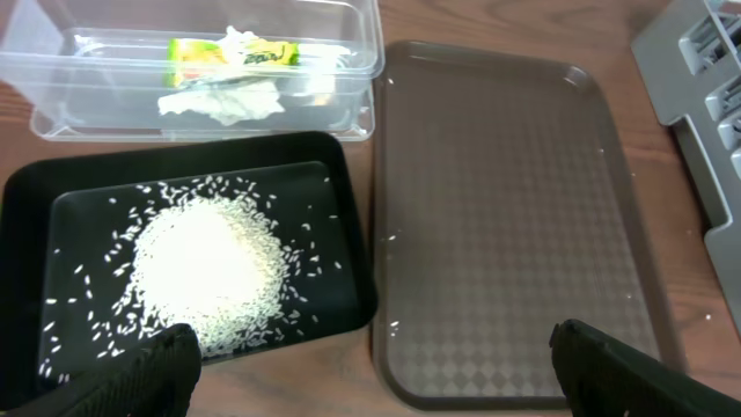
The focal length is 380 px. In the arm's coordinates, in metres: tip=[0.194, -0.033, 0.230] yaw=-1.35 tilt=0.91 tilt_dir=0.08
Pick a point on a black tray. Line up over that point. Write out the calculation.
Black tray: at (60, 216)
Going straight down, the gripper lands at: (319, 371)
Gap right in the image ≈ -0.233 m
Gap up in the image ≈ 0.121 m
Image right, in the arm's axes = (cos(yaw), sin(yaw)) = (cos(-1.35), sin(-1.35)) = (0.219, -0.976)
Image up, in the arm's axes = (-sin(yaw), cos(yaw)) = (0.976, 0.219)
Move = gap right × image right + gap up × image up = -0.233 × (0.219, -0.976) + 0.121 × (0.976, 0.219) = (0.067, 0.254) m
Goal = tip + move = (0.194, -0.033) + (0.067, 0.254) = (0.261, 0.221) m
Length of the move = √(0.067² + 0.254²) = 0.263 m
Already lined up (within 0.02 m)? 0.263 ≥ 0.02, so no
